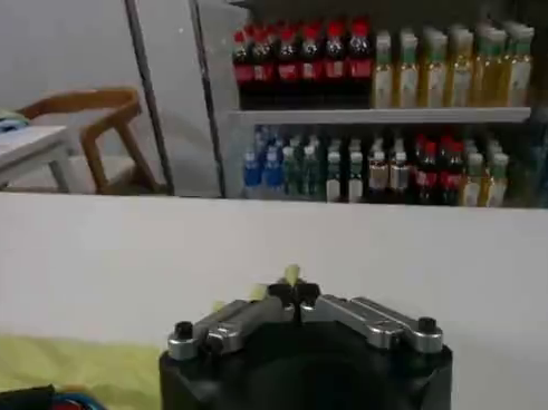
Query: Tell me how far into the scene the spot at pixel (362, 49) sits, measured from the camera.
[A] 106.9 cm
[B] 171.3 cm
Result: A
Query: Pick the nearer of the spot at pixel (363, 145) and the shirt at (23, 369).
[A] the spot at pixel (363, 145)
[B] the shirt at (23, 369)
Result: B
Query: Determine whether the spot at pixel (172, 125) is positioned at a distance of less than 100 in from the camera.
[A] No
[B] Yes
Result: B
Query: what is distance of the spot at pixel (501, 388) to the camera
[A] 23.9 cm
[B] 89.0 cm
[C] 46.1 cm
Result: A
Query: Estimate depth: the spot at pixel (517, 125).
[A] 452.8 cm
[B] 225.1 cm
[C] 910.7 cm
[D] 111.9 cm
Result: D
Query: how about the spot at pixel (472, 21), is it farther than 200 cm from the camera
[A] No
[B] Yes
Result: A
